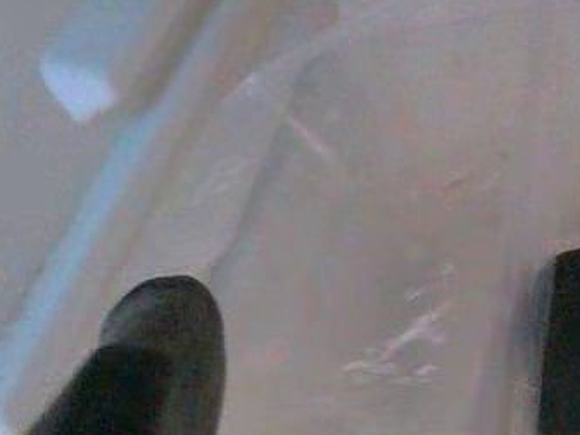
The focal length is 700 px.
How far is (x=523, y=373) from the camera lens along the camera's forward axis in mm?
96

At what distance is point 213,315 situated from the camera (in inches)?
3.87

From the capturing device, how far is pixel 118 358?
0.250 feet

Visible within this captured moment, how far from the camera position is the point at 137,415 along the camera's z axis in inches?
2.62

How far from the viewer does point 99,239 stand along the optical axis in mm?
160

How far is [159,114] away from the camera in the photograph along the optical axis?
0.19 metres

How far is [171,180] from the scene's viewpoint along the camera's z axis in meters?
0.19

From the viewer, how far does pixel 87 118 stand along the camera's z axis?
0.17 m

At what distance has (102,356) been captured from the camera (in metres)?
0.08
